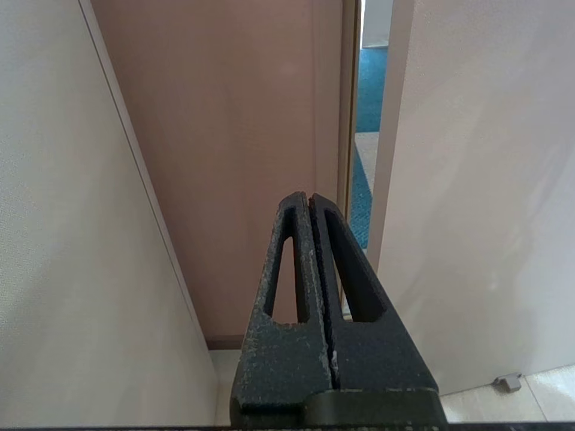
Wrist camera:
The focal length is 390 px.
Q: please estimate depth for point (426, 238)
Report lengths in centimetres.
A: ~59.4 centimetres
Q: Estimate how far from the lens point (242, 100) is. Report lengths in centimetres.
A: ~59.6 centimetres
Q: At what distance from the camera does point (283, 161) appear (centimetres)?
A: ~67.1 centimetres
